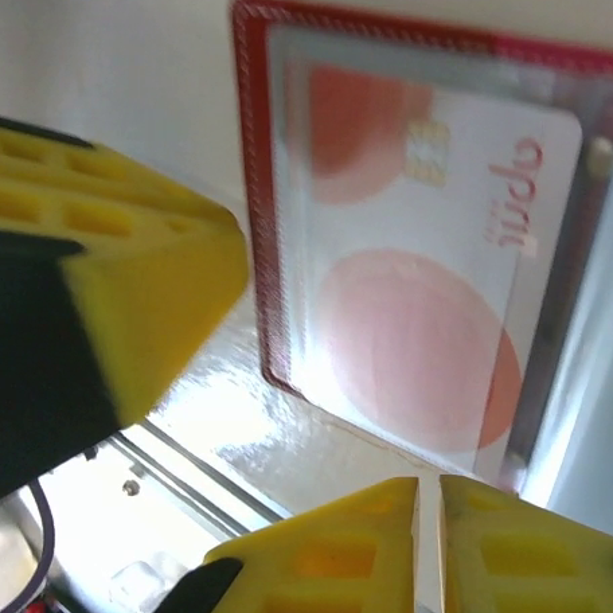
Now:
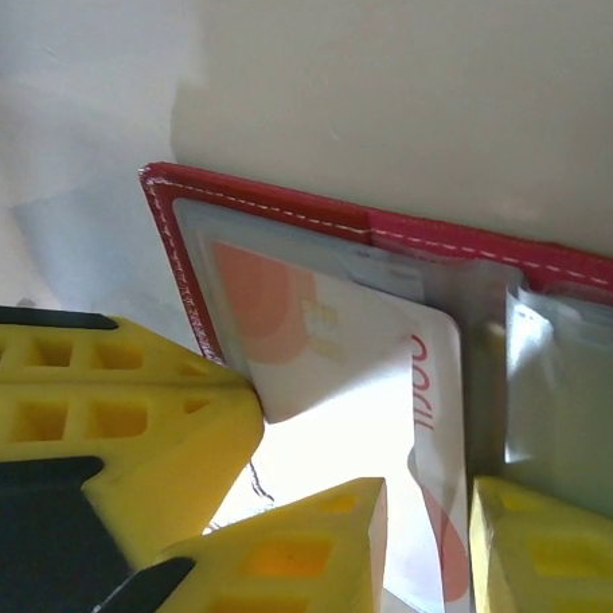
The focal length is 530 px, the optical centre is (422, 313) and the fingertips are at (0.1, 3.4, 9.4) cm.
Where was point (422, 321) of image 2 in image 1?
[546, 126]
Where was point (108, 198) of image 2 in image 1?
[169, 60]
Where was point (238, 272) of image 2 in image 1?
[335, 98]
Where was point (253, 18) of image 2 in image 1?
out of view
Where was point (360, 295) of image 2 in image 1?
[483, 106]
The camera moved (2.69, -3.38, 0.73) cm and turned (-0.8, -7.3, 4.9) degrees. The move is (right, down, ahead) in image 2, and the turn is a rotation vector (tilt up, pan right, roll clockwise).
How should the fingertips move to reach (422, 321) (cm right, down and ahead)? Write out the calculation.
Same point in image 1: (546, 126)
Lens distortion: small
With the camera's turn undone = (546, 126) rotated by (0.8, 7.3, -4.9) degrees = (603, 97)
Disparity in y = 97 - 321 = -224 px
Pixels from centre = 97 - 313 = -216 px
Depth = (focal length * move down - pixels from centre * move ahead) / disparity = (530 * (-3.38) - (-216) * 0.73) / (-224) = (-1791.4 - (-157.68)) / (-224) = -1633.72 / (-224) = 7.3 cm
Right of the camera = (x - centre x) * depth / focal length = (422 - 422) * 7.3 / 530 = 0.0 cm
Down from the camera = (y - centre y) * depth / focal length = (321 - 313) * 7.3 / 530 = 0.1 cm
Offset = (right, down, depth) - fingertips = (0.0, 0.1, 7.3) - (0.1, 3.4, 9.4) = (-0.1, -3.3, -2.1) cm
Is that point where the fingertips would close? no
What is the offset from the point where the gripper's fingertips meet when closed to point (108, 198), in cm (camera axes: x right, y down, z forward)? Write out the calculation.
Same point in image 1: (169, 60)
Lens distortion: small
With the camera's turn undone = (169, 60) rotated by (0.8, 7.3, -4.9) degrees = (227, 83)
Disparity in x = 227 - 108 = 119 px
Pixels from centre = 227 - 422 = -195 px
Depth = (focal length * move right - pixels from centre * move ahead) / disparity = (530 * 2.69 - (-195) * 0.73) / 119 = (1425.7 - (-142.35)) / 119 = 1568.05 / 119 = 13.2 cm
Right of the camera = (x - centre x) * depth / focal length = (108 - 422) * 13.2 / 530 = -7.8 cm
Down from the camera = (y - centre y) * depth / focal length = (198 - 313) * 13.2 / 530 = -2.9 cm
Offset = (right, down, depth) - fingertips = (-7.8, -2.9, 13.2) - (0.1, 3.4, 9.4) = (-7.9, -6.3, 3.8) cm
Is that point where the fingertips would close? no
